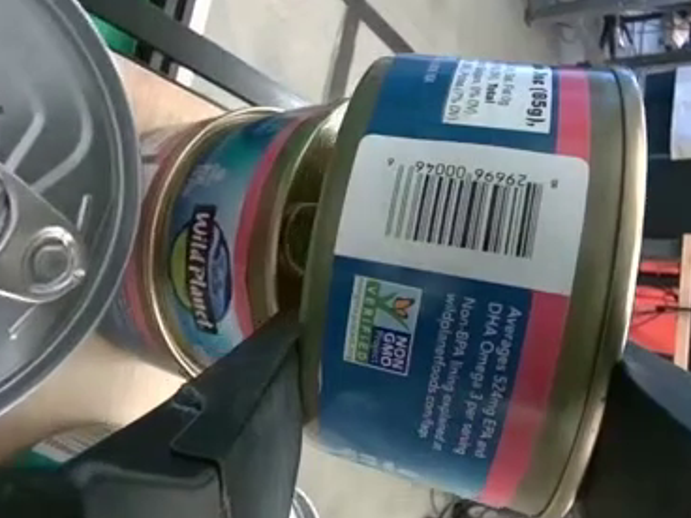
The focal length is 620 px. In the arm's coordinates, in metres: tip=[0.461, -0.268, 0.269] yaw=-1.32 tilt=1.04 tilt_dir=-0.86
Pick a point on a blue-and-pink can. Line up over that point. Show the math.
Blue-and-pink can: at (476, 269)
Spot straight below the gripper: (194, 318)
Gap right in the image ≈ -0.017 m (as if seen from straight overhead; perspective puts the point's pixel right of the landing spot)
Gap up in the image ≈ 0.013 m
Image right, in the arm's axes = (cos(yaw), sin(yaw)) = (cos(-1.32), sin(-1.32)) = (0.248, -0.969)
Image up, in the arm's axes = (-sin(yaw), cos(yaw)) = (0.969, 0.248)
Move = gap right * image right + gap up * image up = -0.017 * (0.248, -0.969) + 0.013 * (0.969, 0.248) = (0.008, 0.020) m
Goal = tip + move = (0.461, -0.268) + (0.008, 0.020) = (0.469, -0.248) m
Length of the move = sqrt(0.008^2 + 0.020^2) = 0.022 m
Lined up already (within 0.02 m)? 0.022 >= 0.02, so no
